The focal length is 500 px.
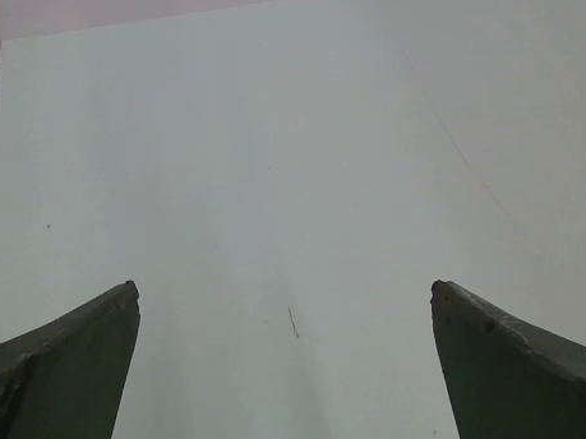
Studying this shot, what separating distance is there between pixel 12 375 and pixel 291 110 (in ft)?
1.395

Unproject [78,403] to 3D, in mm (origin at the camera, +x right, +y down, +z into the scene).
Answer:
(-46, 39, 105)

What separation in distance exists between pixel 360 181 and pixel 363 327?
5.22 inches

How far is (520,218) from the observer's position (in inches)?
16.43

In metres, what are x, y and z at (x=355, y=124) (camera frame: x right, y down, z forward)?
(0.059, -0.090, 0.473)

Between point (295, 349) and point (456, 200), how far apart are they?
0.188m

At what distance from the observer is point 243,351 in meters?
0.363

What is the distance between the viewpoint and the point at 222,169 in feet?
1.468

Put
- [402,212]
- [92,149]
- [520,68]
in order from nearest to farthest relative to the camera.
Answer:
[402,212]
[92,149]
[520,68]

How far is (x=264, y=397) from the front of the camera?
0.346 metres

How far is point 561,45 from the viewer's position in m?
0.526

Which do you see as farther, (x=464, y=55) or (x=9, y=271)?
(x=464, y=55)

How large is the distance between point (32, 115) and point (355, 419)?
40.7cm

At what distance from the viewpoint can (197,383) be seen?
1.151 ft

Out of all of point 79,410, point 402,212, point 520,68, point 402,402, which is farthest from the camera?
point 520,68

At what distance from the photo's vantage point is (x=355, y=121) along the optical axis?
18.69 inches

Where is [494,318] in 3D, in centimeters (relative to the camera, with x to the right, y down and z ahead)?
(4.8, 2.4, 11.9)

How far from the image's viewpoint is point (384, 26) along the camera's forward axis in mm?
544

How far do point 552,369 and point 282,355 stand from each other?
288 millimetres

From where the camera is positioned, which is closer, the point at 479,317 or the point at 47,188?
the point at 479,317

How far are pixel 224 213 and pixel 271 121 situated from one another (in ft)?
0.358

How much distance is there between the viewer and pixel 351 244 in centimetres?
40.7
